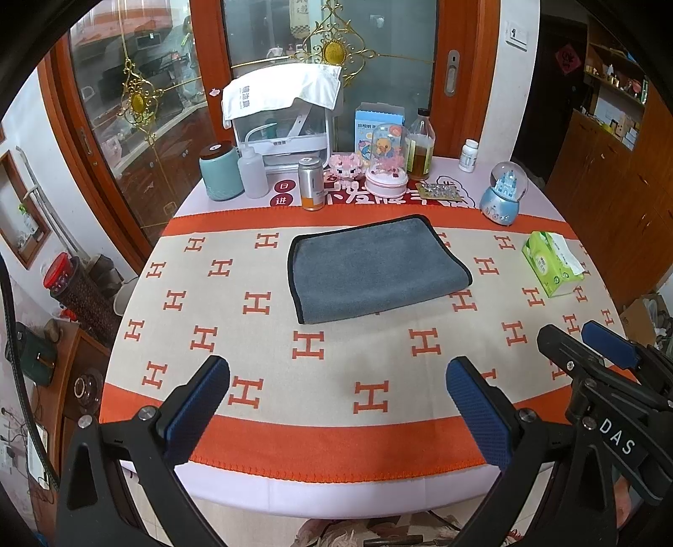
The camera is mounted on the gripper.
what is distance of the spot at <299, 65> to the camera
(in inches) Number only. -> 17.9
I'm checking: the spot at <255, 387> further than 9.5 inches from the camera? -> Yep.
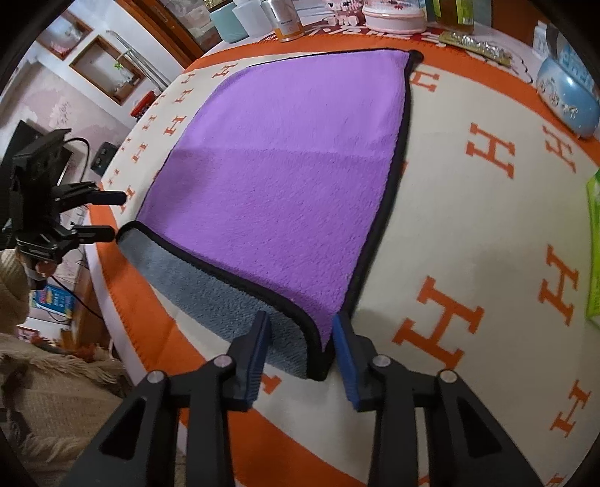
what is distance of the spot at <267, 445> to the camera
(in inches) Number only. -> 5.0
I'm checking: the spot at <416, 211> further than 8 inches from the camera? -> Nope.
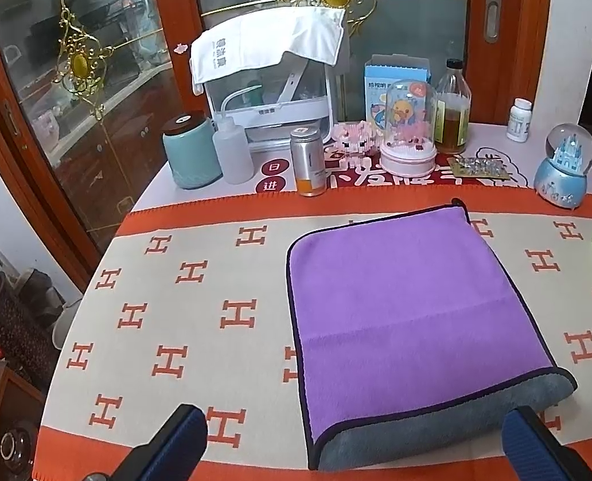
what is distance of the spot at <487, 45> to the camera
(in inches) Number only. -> 25.8
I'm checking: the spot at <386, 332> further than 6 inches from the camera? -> Yep.
